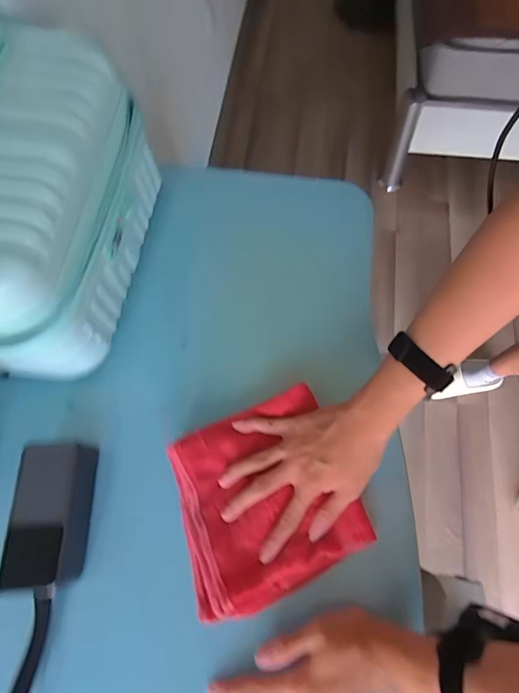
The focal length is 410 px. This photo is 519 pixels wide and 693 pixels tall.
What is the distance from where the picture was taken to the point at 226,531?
1.373 ft

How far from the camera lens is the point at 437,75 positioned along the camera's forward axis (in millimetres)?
1044

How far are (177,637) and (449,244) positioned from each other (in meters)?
1.48

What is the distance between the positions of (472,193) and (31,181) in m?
1.38

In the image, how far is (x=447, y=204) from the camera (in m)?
1.35

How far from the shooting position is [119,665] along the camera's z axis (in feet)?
3.40

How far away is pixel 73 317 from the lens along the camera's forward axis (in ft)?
1.36

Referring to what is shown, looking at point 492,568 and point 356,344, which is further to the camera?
point 492,568

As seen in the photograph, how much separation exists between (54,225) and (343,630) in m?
0.43

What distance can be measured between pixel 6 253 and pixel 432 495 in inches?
45.33

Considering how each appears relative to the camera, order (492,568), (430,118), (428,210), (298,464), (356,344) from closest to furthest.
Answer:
1. (298,464)
2. (356,344)
3. (492,568)
4. (430,118)
5. (428,210)

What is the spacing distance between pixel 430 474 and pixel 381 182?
100.0cm

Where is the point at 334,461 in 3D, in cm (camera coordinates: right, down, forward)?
(7.7, 10.9, 39.4)

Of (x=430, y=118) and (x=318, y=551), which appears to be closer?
(x=318, y=551)

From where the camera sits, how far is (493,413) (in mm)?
1136

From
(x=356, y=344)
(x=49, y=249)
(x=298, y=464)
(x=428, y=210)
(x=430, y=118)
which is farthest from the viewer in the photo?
(x=428, y=210)

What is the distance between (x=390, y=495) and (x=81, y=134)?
0.56 metres

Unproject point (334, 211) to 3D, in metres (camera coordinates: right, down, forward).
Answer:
(0.112, -0.192, 0.568)

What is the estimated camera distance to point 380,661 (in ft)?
1.12

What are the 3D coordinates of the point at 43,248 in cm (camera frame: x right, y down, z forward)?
(-17.0, -8.1, 36.2)

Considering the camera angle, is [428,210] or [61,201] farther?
[428,210]

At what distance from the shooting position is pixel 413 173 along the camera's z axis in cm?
130.4

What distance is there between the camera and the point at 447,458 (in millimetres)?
1141
